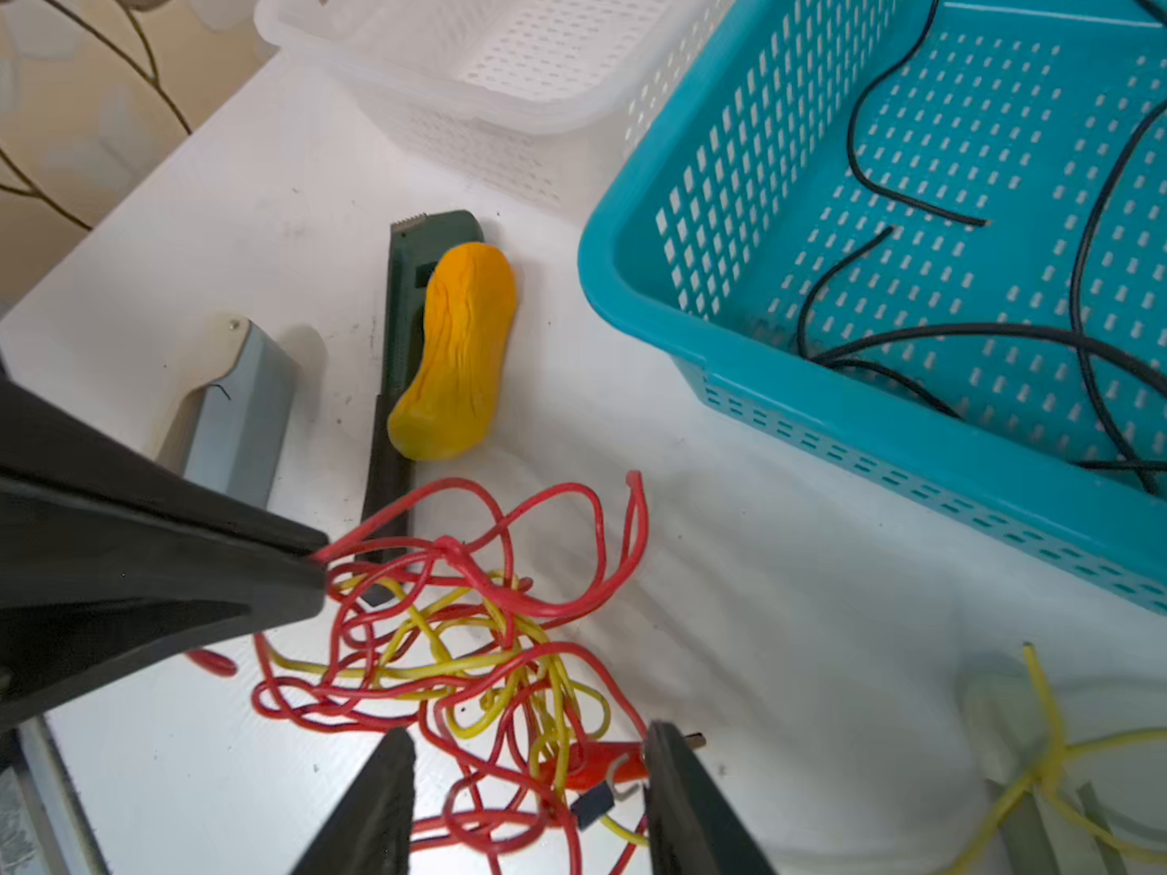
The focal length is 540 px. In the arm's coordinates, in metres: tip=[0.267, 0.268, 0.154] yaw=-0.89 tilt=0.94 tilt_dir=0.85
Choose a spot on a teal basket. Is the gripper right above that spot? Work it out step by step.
Teal basket: pixel (993, 131)
Spot straight below the gripper: (605, 741)
Error right in the picture ≈ 0.221 m
Error up in the picture ≈ 0.265 m
Picture right, in the arm's axes = (cos(yaw), sin(yaw)) = (cos(-0.89), sin(-0.89)) = (0.629, -0.777)
Picture up, in the arm's axes = (-sin(yaw), cos(yaw)) = (0.777, 0.629)
Move = error right × picture right + error up × picture up = 0.221 × (0.629, -0.777) + 0.265 × (0.777, 0.629) = (0.345, -0.005) m
Goal = tip + move = (0.267, 0.268) + (0.345, -0.005) = (0.612, 0.263) m
Length of the move = √(0.345² + (-0.005)²) = 0.345 m
Lined up (within 0.02 m)? 0.345 ≥ 0.02, so no
